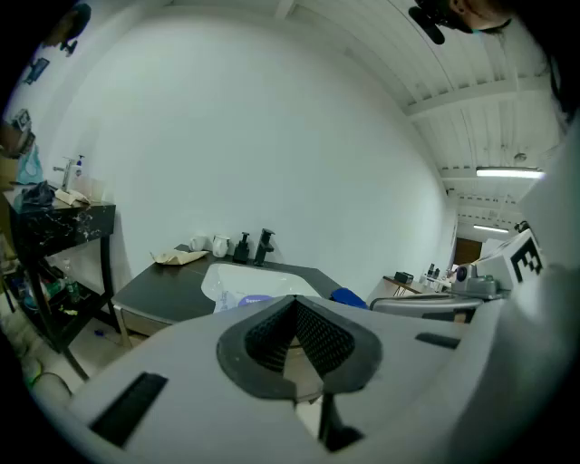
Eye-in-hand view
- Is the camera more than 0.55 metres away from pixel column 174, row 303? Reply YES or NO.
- NO
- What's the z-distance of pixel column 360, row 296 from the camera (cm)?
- 115.9 centimetres
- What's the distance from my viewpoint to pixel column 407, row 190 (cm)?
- 110.1 centimetres
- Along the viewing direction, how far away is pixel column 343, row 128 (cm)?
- 74.4 centimetres
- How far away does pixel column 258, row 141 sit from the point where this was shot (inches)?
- 23.8 inches
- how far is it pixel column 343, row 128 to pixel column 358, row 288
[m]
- 1.285 metres
